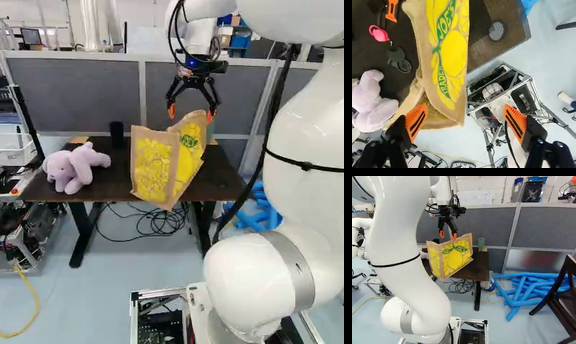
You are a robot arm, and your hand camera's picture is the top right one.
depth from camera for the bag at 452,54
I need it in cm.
approx. 35.8 cm
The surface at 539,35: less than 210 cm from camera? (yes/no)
yes
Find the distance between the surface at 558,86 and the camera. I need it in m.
approx. 1.309 m
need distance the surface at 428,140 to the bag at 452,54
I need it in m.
approx. 1.976 m
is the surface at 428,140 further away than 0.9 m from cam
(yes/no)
yes
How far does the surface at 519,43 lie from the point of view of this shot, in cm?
approx. 46.9 cm
